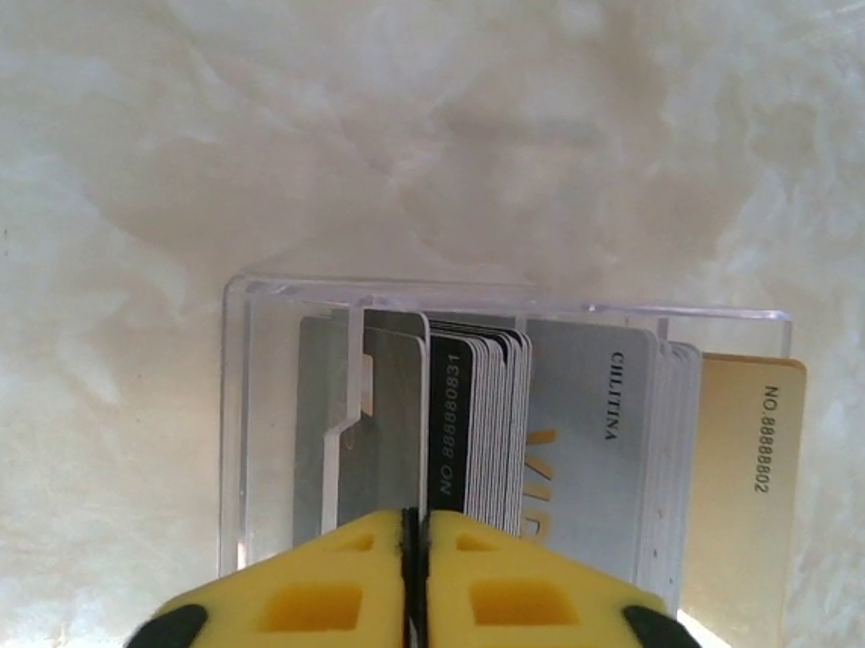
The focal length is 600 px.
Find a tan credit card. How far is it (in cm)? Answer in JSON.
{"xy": [752, 400], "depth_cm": 15.0}
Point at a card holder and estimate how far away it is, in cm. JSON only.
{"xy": [311, 457], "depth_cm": 15.3}
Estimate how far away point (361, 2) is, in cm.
15.2
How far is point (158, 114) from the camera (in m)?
0.135
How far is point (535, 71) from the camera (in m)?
0.175
